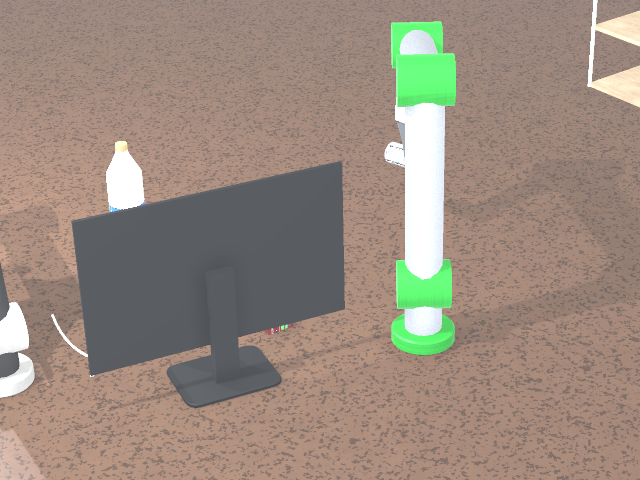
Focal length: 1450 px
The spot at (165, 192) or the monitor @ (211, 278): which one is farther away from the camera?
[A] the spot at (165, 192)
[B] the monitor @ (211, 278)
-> A
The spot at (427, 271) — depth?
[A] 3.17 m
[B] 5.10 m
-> A
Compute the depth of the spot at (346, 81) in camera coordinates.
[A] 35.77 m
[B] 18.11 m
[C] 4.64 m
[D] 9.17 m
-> C
